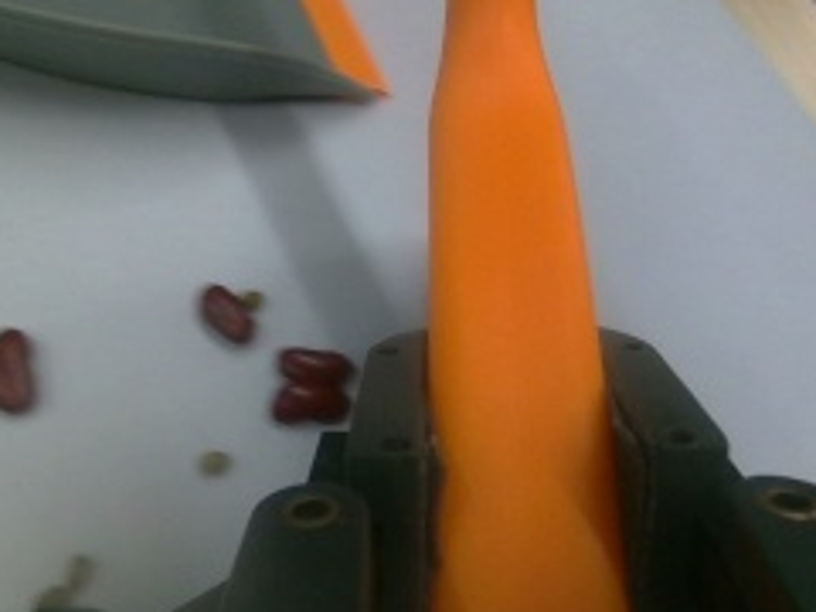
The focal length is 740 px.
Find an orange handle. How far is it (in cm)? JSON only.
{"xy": [532, 610], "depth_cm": 7.5}
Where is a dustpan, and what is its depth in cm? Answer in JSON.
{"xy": [192, 18], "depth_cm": 19.1}
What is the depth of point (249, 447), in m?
0.146
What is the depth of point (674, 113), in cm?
24.0
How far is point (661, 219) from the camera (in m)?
0.214
